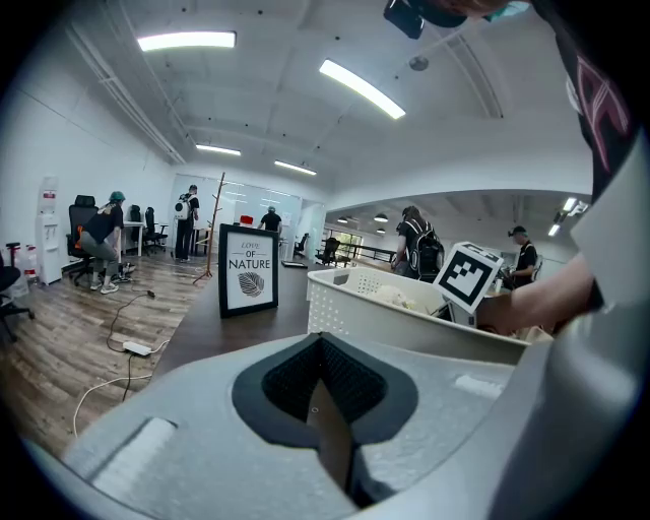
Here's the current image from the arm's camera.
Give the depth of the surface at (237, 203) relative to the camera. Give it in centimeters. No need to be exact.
425cm.
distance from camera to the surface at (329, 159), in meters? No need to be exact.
4.27m.
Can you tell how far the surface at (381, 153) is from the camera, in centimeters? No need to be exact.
328cm.
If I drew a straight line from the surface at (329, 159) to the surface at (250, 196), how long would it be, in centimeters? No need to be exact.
270cm.
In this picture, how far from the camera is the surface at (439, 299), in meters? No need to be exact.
0.30m.
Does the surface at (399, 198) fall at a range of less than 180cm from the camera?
No.
